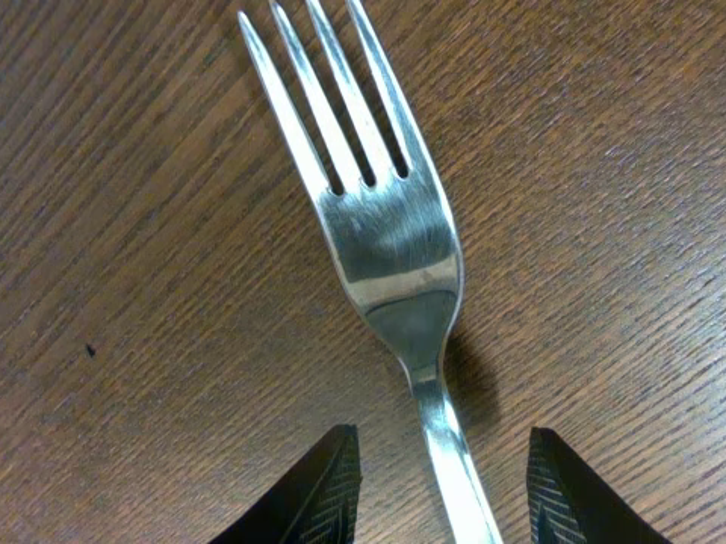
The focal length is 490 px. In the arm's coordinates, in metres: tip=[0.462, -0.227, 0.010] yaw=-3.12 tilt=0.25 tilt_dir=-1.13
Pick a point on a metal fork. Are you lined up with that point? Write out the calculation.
Metal fork: pixel (389, 259)
Spot straight below the gripper: (443, 413)
Error right in the image ≈ -0.011 m
Error up in the image ≈ 0.034 m
Image right, in the arm's axes = (cos(yaw), sin(yaw)) = (cos(-3.12), sin(-3.12)) = (-1.000, -0.022)
Image up, in the arm's axes = (-sin(yaw), cos(yaw)) = (0.022, -1.000)
Move = error right × image right + error up × image up = -0.011 × (-1.000, -0.022) + 0.034 × (0.022, -1.000) = (0.012, -0.034) m
New position = tip + move = (0.462, -0.227) + (0.012, -0.034) = (0.474, -0.261) m
Length of the move = √(0.012² + (-0.034)²) = 0.036 m
Lined up (within 0.02 m)? 0.036 ≥ 0.02, so no
